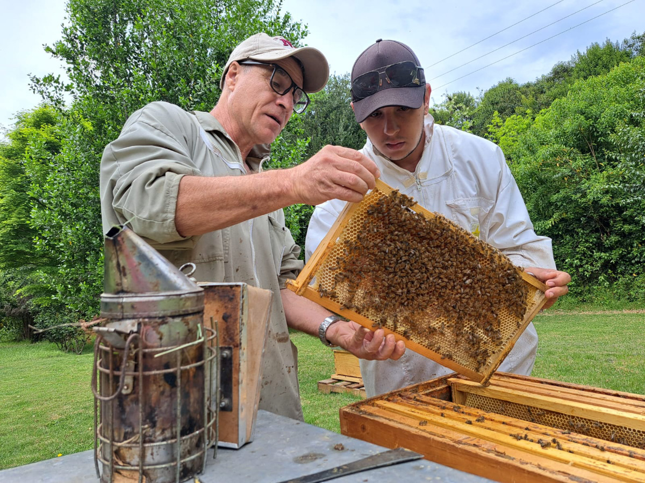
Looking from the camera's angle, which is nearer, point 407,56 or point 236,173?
point 236,173

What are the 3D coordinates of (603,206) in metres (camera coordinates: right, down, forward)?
(11.48, -1.41, 19.14)

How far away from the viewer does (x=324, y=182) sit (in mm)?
1854

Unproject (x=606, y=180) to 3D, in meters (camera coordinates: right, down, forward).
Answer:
(11.17, -2.42, 18.48)

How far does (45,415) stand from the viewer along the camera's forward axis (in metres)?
8.44

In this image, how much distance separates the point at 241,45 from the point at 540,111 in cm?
3137

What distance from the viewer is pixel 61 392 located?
33.6ft

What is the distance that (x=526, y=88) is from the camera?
1650 inches

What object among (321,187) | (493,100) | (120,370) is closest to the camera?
(120,370)

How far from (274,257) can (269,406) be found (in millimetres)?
832

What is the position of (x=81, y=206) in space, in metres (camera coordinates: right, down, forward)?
(-5.56, -0.80, 10.85)

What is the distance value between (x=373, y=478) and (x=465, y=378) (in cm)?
159

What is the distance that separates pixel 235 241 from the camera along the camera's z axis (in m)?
2.46

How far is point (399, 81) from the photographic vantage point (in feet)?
9.45

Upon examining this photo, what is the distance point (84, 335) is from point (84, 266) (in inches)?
417

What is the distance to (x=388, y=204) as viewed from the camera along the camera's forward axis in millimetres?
2205

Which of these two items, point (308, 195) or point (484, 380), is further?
point (484, 380)

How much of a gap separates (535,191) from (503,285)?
21.1m

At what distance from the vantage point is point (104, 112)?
1053cm

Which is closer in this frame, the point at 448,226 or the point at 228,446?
the point at 228,446

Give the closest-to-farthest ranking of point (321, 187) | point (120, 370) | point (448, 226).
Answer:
point (120, 370) → point (321, 187) → point (448, 226)

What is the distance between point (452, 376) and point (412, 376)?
1.94 ft

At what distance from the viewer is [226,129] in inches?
106
